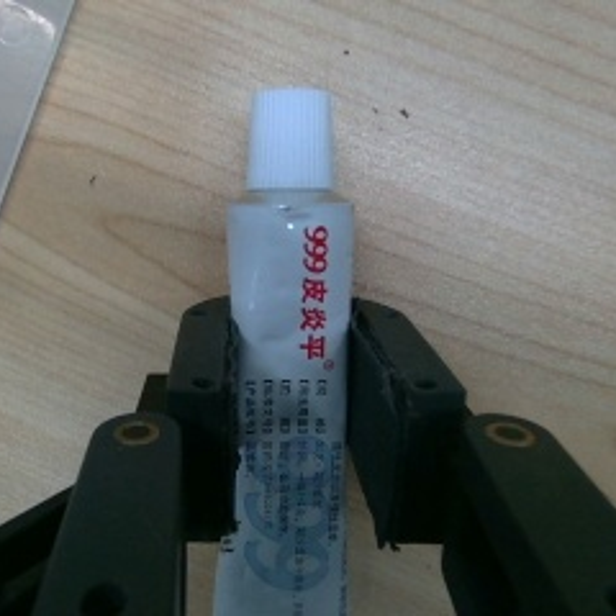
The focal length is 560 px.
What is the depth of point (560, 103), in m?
0.102
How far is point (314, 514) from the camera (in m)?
0.084
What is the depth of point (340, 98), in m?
0.105
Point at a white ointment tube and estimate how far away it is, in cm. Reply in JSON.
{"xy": [288, 347], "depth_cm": 8.1}
